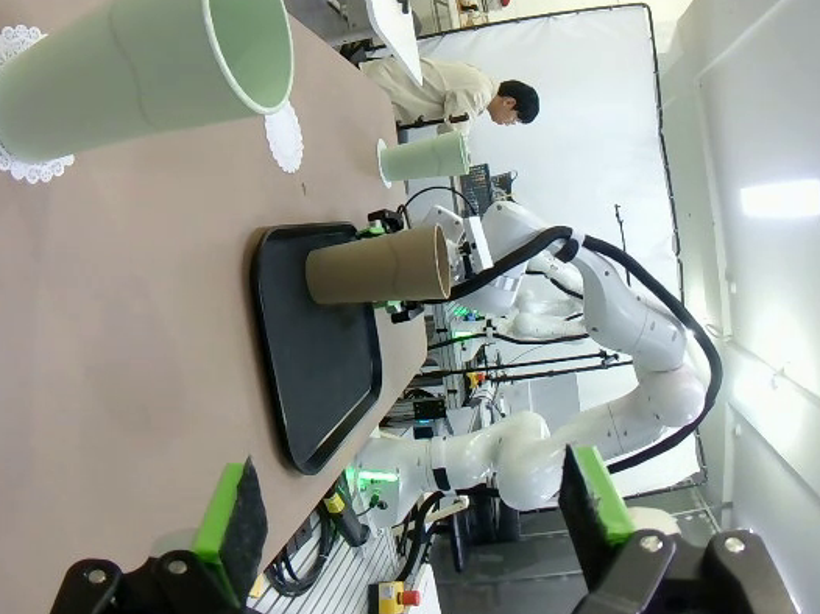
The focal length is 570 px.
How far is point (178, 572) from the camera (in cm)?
8.9
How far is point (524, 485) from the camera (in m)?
0.973
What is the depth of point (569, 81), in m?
3.433
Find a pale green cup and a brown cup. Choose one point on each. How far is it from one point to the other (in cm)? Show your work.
Pale green cup: at (187, 49), depth ~ 19.8 cm
Brown cup: at (402, 264), depth ~ 60.2 cm
Difference in the image plane ~ 10.7 cm
Depth difference = 60.2 - 19.8 = 40.4 cm
Total distance = sqrt(difference in the image plane**2 + depth difference**2) = sqrt(10.7**2 + 40.4**2) = 41.8 cm
